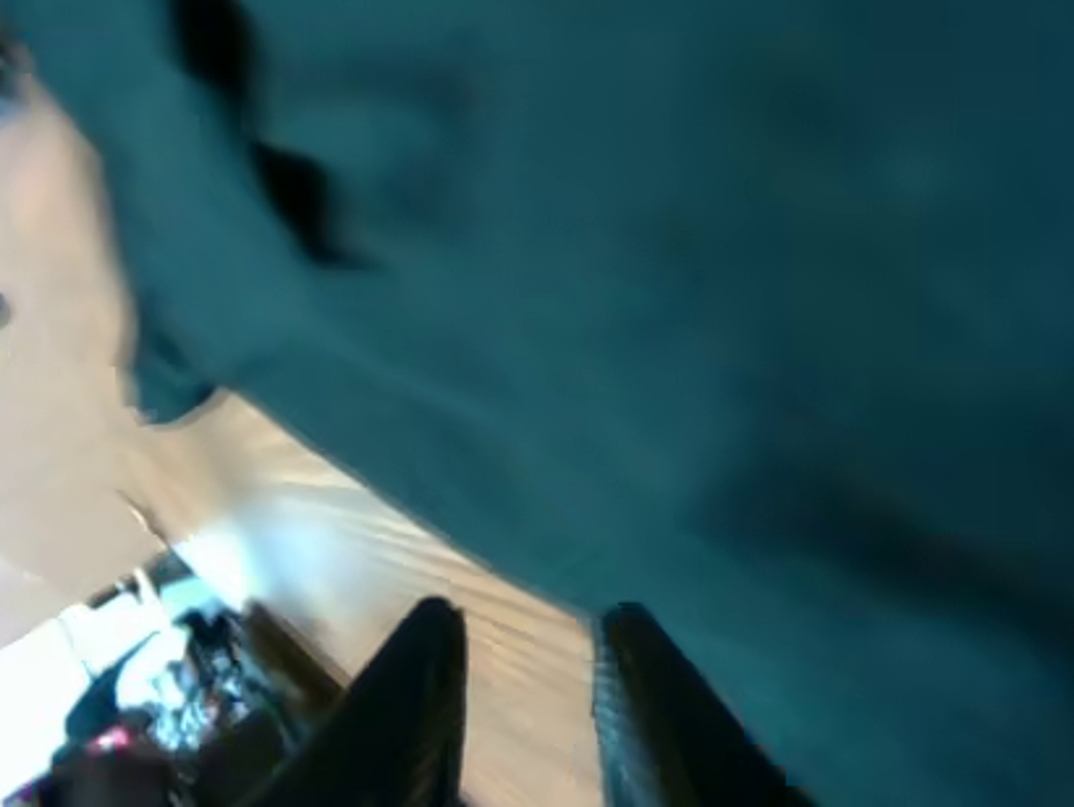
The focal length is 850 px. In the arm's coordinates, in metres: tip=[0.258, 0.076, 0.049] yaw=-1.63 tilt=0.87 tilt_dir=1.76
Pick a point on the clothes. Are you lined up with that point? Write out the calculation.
Clothes: at (797, 205)
Where the gripper would land if it went straight down: (796, 440)
Offset right in the image ≈ -0.008 m
Offset up in the image ≈ 0.034 m
Image right, in the arm's axes = (cos(yaw), sin(yaw)) = (cos(-1.63), sin(-1.63)) = (-0.059, -0.998)
Image up, in the arm's axes = (-sin(yaw), cos(yaw)) = (0.998, -0.059)
Move = offset right × image right + offset up × image up = -0.008 × (-0.059, -0.998) + 0.034 × (0.998, -0.059) = (0.034, 0.006) m
New position = tip + move = (0.258, 0.076) + (0.034, 0.006) = (0.292, 0.082) m
Distance to move = √(0.034² + 0.006²) = 0.035 m
Lined up (within 0.02 m)? 0.035 ≥ 0.02, so no
